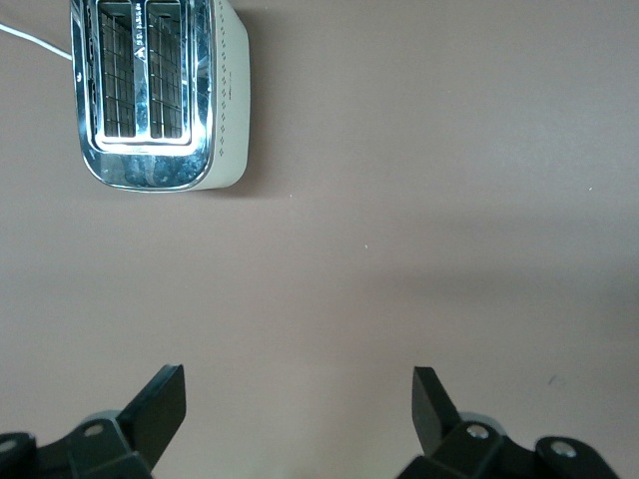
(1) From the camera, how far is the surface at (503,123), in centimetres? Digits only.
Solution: 55.5
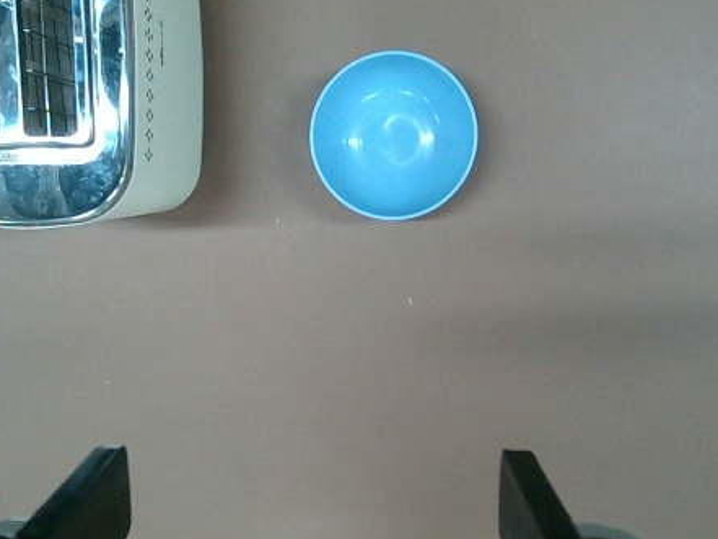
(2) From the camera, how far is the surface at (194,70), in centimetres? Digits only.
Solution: 50.7
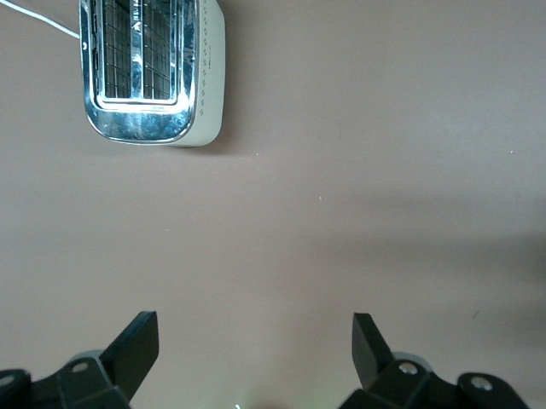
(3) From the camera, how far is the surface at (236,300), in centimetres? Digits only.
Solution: 64.9
